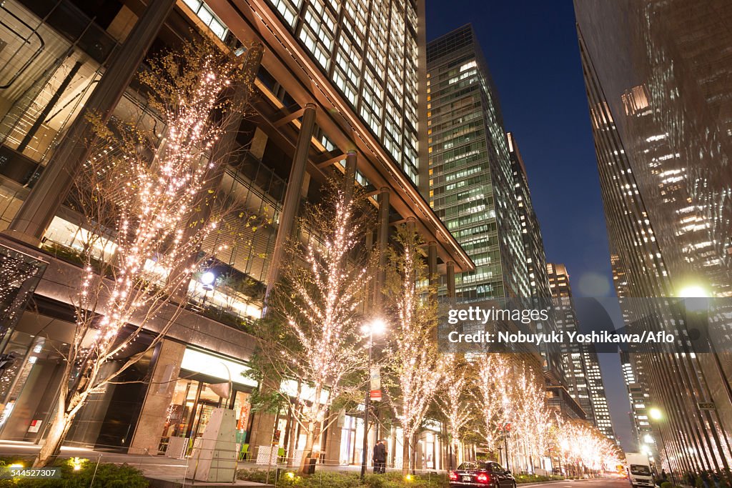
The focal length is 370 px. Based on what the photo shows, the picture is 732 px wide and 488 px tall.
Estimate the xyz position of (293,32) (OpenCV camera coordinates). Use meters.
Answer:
(-5.55, -16.19, 27.97)

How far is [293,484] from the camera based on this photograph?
1224cm

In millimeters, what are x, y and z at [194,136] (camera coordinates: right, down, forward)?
(-6057, -3793, 12930)

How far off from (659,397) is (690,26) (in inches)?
2716

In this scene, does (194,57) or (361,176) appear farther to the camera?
(361,176)

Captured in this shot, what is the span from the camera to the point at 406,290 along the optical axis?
81.8ft

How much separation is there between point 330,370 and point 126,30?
79.3ft

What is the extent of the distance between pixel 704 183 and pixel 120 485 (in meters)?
17.9

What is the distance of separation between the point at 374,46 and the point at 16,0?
122 feet

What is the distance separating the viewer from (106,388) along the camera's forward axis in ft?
57.8

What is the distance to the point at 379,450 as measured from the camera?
21.3 metres

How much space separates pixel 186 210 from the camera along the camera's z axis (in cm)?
1366

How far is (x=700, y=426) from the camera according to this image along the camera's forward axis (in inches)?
1204

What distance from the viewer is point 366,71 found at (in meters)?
43.3

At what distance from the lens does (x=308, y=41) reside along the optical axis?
109 feet

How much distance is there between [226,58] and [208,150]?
17.3 ft

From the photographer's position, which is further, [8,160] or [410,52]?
[410,52]

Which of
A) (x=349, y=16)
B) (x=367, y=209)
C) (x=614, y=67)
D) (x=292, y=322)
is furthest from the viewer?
(x=349, y=16)

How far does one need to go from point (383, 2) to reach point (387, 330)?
163 feet

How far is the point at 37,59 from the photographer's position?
61.6 ft

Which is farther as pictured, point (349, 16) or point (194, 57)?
point (349, 16)

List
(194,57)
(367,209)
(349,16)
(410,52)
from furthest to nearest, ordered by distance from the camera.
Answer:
(410,52)
(349,16)
(367,209)
(194,57)

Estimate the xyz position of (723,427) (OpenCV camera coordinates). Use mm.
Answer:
(22882, 11750, 23375)
